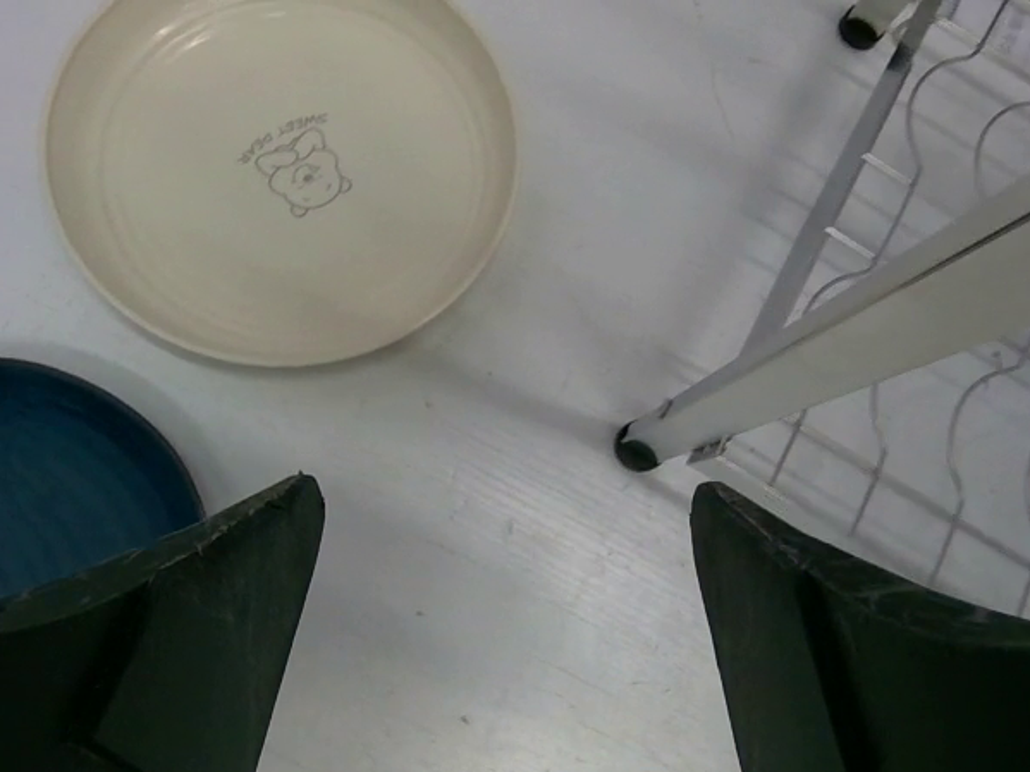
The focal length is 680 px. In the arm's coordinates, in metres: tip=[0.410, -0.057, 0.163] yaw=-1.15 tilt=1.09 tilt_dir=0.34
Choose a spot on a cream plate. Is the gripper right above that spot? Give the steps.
Cream plate: pixel (279, 172)
Where the gripper would land: (463, 525)
Offset right in the image ≈ -0.088 m
Offset up in the image ≈ 0.156 m
Image right, in the arm's axes = (cos(yaw), sin(yaw)) = (cos(-1.15), sin(-1.15)) = (0.408, -0.913)
Image up, in the arm's axes = (-sin(yaw), cos(yaw)) = (0.913, 0.408)
Move = offset right × image right + offset up × image up = -0.088 × (0.408, -0.913) + 0.156 × (0.913, 0.408) = (0.107, 0.144) m
Goal = tip + move = (0.410, -0.057) + (0.107, 0.144) = (0.517, 0.087) m
Length of the move = √(0.107² + 0.144²) = 0.179 m
Lined up (within 0.02 m)? 0.179 ≥ 0.02, so no
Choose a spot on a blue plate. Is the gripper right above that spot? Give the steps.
Blue plate: pixel (67, 465)
Where the gripper would land: (463, 525)
Offset right in the image ≈ -0.159 m
Offset up in the image ≈ 0.021 m
Image right, in the arm's axes = (cos(yaw), sin(yaw)) = (cos(-1.15), sin(-1.15)) = (0.408, -0.913)
Image up, in the arm's axes = (-sin(yaw), cos(yaw)) = (0.913, 0.408)
Move = offset right × image right + offset up × image up = -0.159 × (0.408, -0.913) + 0.021 × (0.913, 0.408) = (-0.046, 0.154) m
Goal = tip + move = (0.410, -0.057) + (-0.046, 0.154) = (0.364, 0.097) m
Length of the move = √((-0.046)² + 0.154²) = 0.161 m
Lined up (within 0.02 m)? 0.161 ≥ 0.02, so no
